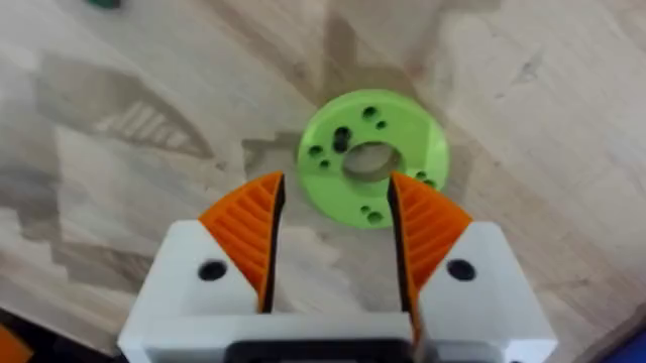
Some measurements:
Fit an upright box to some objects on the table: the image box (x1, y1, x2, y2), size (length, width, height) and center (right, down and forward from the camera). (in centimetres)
green round plastic disc: [298, 90, 449, 229], [8.6, 8.3, 2.1], [2.7, -1.5, 22.4] cm

